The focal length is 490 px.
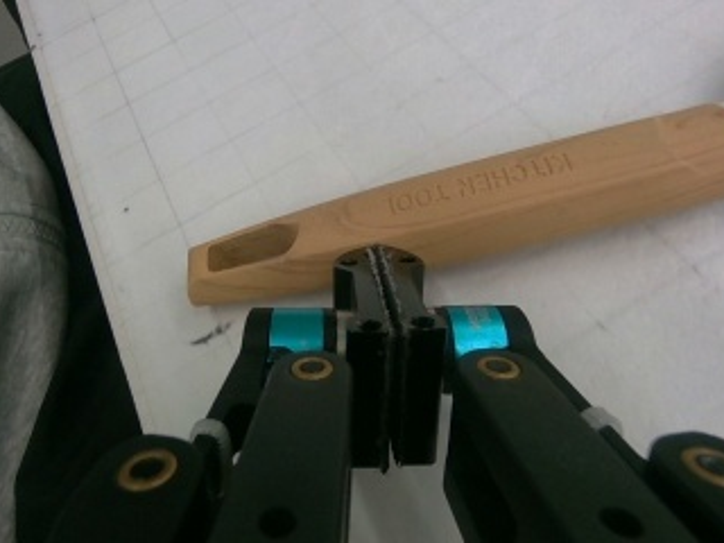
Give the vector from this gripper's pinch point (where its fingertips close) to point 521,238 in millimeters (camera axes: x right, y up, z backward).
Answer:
(36, 14, -1)

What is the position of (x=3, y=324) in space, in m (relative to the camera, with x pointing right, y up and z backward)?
(-0.155, -0.023, -0.200)

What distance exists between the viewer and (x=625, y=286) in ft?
0.362

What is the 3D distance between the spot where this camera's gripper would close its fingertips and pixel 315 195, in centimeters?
3.6

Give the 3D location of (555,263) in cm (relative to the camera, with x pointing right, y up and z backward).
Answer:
(4.3, 0.2, -11.5)

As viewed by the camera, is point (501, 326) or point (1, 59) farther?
point (1, 59)

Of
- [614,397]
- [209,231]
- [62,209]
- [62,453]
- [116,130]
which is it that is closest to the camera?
[614,397]

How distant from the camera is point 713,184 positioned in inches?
4.39

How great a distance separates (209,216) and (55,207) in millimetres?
152

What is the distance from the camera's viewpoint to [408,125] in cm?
14.0

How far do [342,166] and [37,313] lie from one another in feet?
0.550

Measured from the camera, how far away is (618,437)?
0.202 feet

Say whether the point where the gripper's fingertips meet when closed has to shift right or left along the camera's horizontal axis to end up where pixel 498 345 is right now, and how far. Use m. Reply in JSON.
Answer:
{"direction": "right", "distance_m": 0.021}

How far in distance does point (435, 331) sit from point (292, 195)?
0.243 ft

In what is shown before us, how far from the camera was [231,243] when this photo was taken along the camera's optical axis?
0.118 m

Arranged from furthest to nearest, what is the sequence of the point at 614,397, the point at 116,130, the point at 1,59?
1. the point at 1,59
2. the point at 116,130
3. the point at 614,397

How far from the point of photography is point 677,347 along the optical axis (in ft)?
0.339

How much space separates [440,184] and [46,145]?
0.242m

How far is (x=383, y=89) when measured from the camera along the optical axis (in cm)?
14.8

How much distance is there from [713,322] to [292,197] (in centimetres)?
10.0

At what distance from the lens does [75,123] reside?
164mm

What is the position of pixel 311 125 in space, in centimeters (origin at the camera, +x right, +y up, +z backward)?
(-1.5, 4.4, -14.6)

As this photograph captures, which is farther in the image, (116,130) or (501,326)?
(116,130)

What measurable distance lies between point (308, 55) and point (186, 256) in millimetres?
79

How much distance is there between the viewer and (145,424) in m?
0.111

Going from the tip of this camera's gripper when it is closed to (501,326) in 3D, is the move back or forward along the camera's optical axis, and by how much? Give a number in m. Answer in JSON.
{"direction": "back", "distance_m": 0.033}

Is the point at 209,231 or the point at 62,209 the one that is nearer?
the point at 209,231
